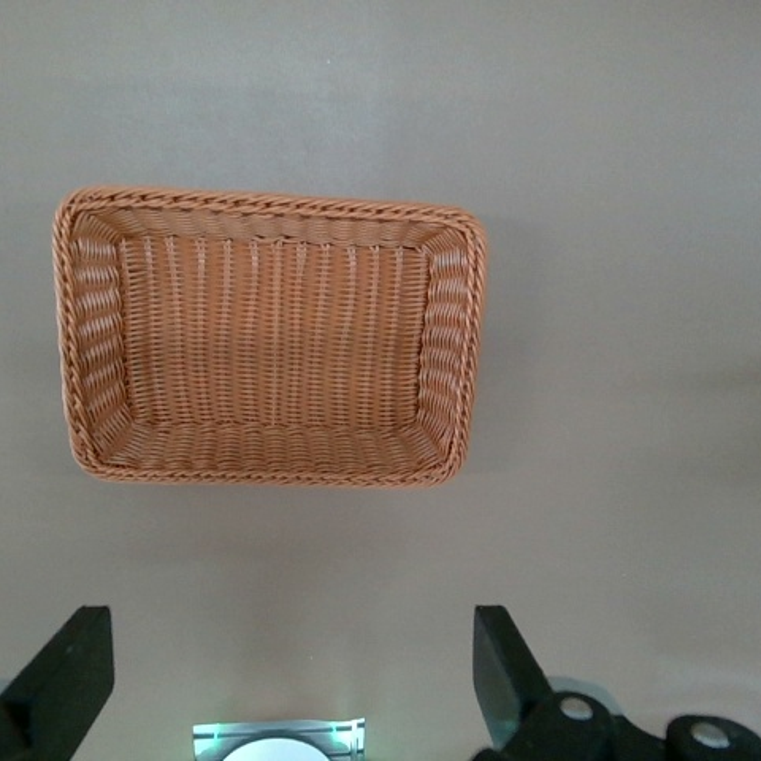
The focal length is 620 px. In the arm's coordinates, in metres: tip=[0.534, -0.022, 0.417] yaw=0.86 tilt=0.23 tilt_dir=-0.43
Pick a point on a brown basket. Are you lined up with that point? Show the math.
Brown basket: pixel (259, 340)
Spot straight below the gripper: (290, 318)
Gap right in the image ≈ -0.029 m
Gap up in the image ≈ -0.018 m
Image right, in the arm's axes = (cos(yaw), sin(yaw)) = (cos(0.86), sin(0.86)) = (0.652, 0.758)
Image up, in the arm's axes = (-sin(yaw), cos(yaw)) = (-0.758, 0.652)
Move = gap right · image right + gap up · image up = -0.029 · (0.652, 0.758) + (-0.018) · (-0.758, 0.652) = (-0.005, -0.034) m
Target = tip + move = (0.534, -0.022) + (-0.005, -0.034) = (0.529, -0.056) m
Length of the move = √((-0.005)² + (-0.034)²) = 0.034 m
Lined up (within 0.02 m)? 0.034 ≥ 0.02, so no
